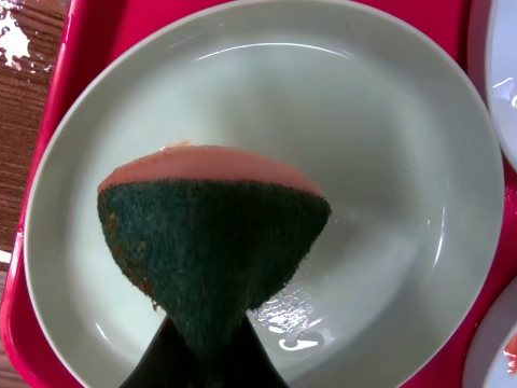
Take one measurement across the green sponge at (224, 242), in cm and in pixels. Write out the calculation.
Real size ≈ 3.5 cm
Endpoints: (161, 180), (276, 292)
Apparent size = sqrt((276 - 161)^2 + (292 - 180)^2) = 161 px
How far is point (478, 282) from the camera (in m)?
0.151
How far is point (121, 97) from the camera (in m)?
0.125
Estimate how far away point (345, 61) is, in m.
0.132
